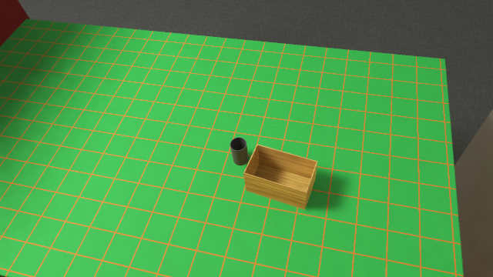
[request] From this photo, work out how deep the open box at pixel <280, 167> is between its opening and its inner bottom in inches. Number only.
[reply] 2.6
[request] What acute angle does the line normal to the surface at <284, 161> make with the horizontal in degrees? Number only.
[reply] 0
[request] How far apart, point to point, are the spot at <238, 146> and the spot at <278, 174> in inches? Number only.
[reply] 4.0
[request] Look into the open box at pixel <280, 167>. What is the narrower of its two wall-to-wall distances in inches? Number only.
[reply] 2.7
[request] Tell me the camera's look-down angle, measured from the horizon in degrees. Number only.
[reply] 53
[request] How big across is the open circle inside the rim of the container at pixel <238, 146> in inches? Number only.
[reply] 1.2
